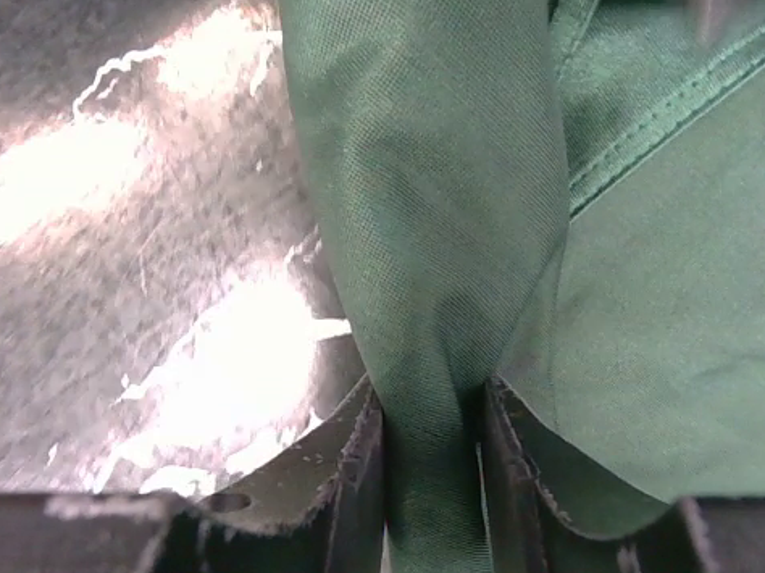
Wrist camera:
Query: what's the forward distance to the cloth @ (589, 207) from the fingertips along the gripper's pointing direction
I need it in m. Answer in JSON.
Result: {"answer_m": 0.030}
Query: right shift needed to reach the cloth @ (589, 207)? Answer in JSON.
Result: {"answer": true}
